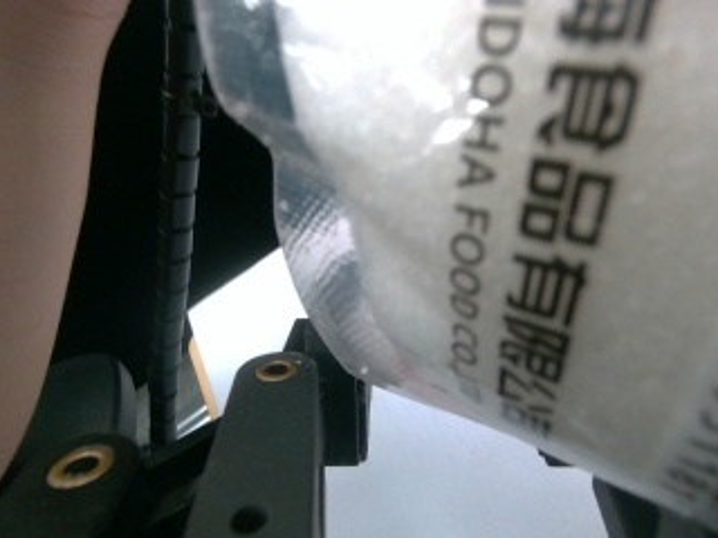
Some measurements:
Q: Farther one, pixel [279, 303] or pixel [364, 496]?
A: pixel [279, 303]
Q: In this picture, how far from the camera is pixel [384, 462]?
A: 0.244 meters
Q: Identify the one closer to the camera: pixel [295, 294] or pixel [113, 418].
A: pixel [113, 418]
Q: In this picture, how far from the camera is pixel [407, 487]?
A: 0.231 meters
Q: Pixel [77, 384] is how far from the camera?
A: 0.251 meters
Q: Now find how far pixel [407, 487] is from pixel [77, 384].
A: 0.169 meters
